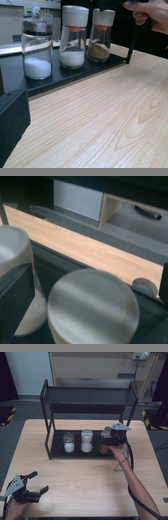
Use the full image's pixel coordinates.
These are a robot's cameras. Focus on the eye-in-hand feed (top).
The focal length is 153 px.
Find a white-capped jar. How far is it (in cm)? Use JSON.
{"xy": [74, 36], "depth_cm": 36.5}
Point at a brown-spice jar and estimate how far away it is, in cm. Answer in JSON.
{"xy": [99, 36], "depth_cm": 42.9}
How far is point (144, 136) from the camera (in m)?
0.225
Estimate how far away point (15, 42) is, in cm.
161.5
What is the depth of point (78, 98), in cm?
29.6
